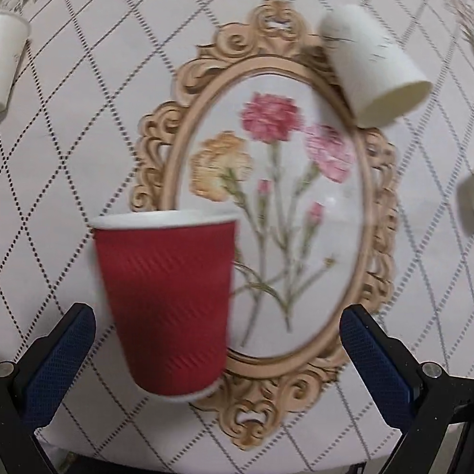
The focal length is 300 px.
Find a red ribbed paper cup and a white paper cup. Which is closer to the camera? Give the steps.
Red ribbed paper cup: pixel (167, 304), depth ≈ 14.2 cm
White paper cup: pixel (375, 69), depth ≈ 16.2 cm
Comparison: 14.2 < 16.2
Closer: red ribbed paper cup
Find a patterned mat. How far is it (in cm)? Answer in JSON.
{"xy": [76, 136], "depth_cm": 22.0}
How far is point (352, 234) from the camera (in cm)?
21.6
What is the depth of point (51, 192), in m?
0.218
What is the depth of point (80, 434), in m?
0.207
